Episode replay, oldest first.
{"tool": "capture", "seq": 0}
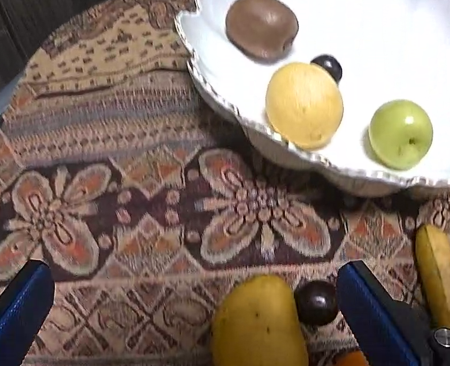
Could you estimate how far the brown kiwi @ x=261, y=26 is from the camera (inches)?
10.6
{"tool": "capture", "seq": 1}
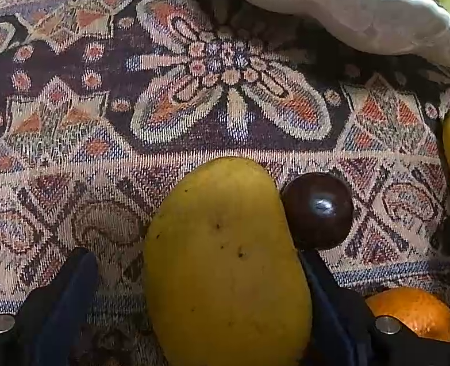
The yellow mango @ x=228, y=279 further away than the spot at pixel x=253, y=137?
nope
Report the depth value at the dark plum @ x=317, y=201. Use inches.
4.5
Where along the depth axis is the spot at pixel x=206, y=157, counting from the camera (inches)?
5.3
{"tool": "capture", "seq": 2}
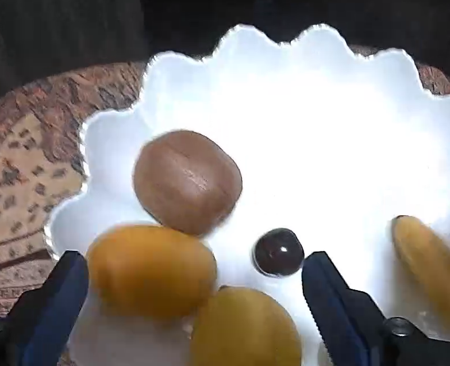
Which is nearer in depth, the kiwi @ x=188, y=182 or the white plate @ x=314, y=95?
kiwi
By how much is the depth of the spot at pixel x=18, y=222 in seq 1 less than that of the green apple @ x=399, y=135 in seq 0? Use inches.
3.9
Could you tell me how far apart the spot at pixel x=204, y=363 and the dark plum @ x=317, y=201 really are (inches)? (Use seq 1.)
2.5
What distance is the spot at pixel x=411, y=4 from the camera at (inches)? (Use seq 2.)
13.0
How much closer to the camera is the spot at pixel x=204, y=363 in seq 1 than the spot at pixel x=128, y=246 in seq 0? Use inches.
5.3
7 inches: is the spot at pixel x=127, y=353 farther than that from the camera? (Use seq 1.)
nope
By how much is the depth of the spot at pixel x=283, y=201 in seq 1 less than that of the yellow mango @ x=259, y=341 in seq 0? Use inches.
1.7
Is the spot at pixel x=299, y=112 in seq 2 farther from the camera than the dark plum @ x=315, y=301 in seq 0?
yep
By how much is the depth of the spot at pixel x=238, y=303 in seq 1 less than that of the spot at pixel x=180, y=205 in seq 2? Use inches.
4.0
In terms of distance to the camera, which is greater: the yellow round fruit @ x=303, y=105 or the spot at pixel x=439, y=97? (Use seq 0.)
spot at pixel x=439, y=97
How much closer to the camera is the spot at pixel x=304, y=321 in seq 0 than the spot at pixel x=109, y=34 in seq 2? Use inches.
12.7
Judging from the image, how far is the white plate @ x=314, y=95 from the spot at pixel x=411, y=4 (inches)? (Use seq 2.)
8.8
